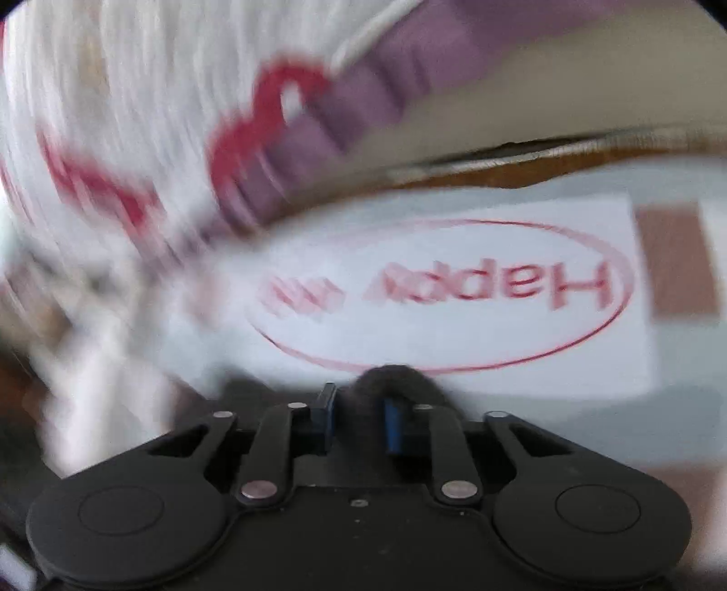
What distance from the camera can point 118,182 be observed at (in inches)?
12.03

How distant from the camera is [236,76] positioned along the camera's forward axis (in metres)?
0.17

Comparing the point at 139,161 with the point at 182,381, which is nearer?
the point at 139,161

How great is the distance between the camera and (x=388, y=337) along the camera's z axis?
205 mm

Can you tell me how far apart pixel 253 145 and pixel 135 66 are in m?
0.12

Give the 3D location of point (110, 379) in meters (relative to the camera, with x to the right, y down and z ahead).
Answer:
(-0.375, 0.101, 0.400)

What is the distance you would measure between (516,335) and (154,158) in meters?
0.34

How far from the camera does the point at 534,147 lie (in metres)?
0.18

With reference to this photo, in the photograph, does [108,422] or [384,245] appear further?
[108,422]

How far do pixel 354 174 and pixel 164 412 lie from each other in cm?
35.6

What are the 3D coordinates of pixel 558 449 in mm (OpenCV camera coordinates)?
(48, 33, 66)

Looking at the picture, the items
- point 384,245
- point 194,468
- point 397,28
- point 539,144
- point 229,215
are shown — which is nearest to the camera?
point 194,468

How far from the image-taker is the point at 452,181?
8.54 inches

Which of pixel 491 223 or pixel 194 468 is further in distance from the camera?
pixel 491 223

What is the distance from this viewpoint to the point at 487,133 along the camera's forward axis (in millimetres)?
179

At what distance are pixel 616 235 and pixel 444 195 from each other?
0.389ft

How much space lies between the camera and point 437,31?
118 mm

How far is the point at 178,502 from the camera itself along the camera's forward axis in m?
0.05

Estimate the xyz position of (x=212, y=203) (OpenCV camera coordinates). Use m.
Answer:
(-0.150, -0.111, 0.309)

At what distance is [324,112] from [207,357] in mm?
272

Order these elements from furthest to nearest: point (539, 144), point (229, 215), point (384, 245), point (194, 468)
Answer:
1. point (229, 215)
2. point (384, 245)
3. point (539, 144)
4. point (194, 468)

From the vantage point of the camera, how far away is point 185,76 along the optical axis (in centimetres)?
17.0

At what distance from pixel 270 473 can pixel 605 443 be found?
0.14 m
